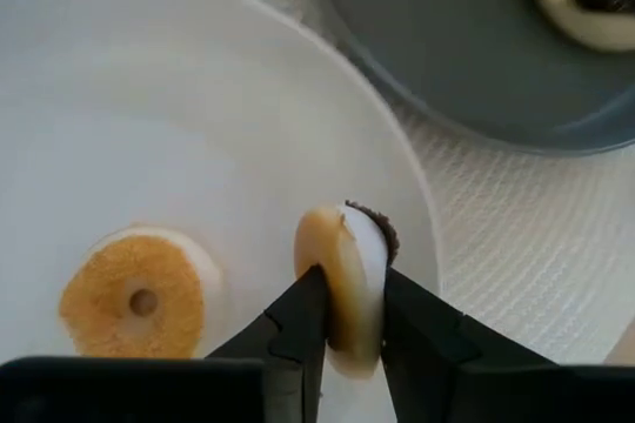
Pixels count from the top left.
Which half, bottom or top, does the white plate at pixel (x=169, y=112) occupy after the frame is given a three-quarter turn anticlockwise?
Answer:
top
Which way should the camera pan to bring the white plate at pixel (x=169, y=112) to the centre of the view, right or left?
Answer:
left
